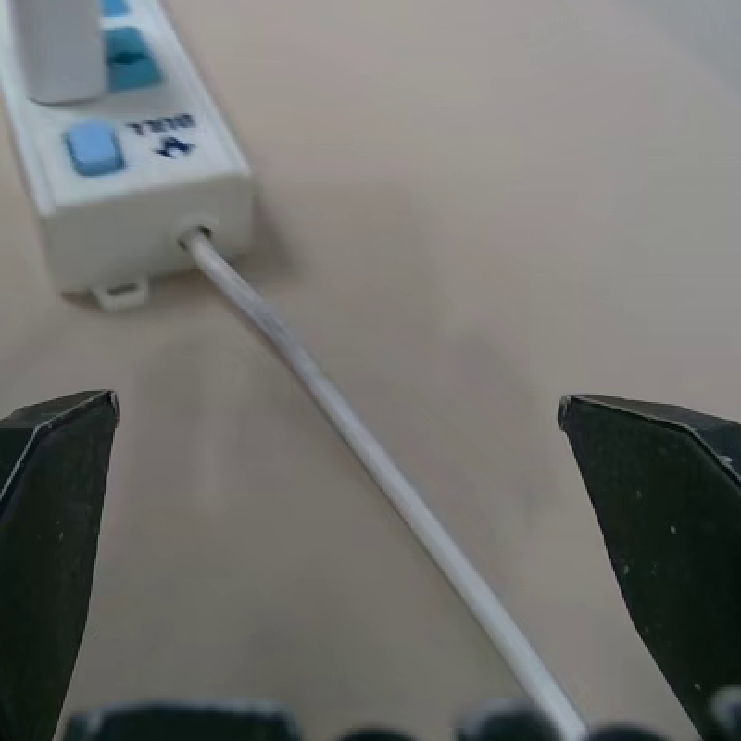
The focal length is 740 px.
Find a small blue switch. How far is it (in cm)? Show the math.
Location: (89, 147)
Opposite edges: (69, 156), (118, 140)
Size in pixels = √((118 - 69)² + (156 - 140)²) = 52 px
Physical size ≈ 1.3 cm
Depth = focal length × physical size / size in pixels = 740 × 1.3 / 52 = 18.5 cm
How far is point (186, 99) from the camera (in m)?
0.213
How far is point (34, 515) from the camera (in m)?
0.071
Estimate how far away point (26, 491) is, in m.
0.070
